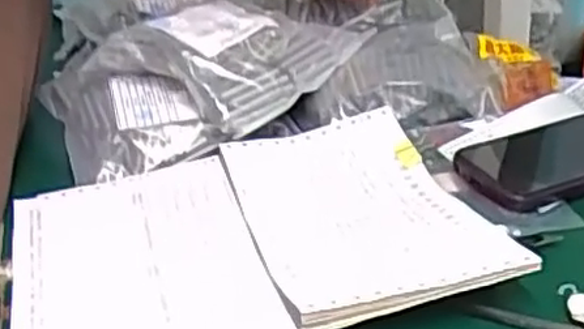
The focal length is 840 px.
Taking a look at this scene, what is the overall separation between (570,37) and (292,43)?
291 mm

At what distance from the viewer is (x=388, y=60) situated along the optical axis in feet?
2.433

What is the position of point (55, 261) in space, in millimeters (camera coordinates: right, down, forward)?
(-158, 65, 559)

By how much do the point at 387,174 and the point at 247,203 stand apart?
0.346ft

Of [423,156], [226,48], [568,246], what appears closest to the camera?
[568,246]

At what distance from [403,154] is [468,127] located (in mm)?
63

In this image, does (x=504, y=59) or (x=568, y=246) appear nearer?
(x=568, y=246)

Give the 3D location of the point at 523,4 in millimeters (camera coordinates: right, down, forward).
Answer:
(226, -156, 824)

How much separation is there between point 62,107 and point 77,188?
0.421ft

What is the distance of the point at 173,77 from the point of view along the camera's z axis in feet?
2.320

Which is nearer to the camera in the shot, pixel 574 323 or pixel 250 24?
pixel 574 323

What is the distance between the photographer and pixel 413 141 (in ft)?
2.181

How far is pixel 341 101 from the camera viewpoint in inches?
27.09

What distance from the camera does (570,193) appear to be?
1.929 ft

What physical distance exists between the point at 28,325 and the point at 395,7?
494 mm

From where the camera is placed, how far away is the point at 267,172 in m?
0.630

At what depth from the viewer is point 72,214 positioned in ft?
1.996

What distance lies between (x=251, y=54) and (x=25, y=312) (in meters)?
0.289

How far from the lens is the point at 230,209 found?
59.1cm

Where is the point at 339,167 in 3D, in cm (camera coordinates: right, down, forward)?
(3.5, 0.3, 63.0)

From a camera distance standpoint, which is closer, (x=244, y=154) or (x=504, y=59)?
(x=244, y=154)

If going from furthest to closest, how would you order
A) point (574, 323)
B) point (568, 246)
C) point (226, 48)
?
point (226, 48) > point (568, 246) > point (574, 323)

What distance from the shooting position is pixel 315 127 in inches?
26.51
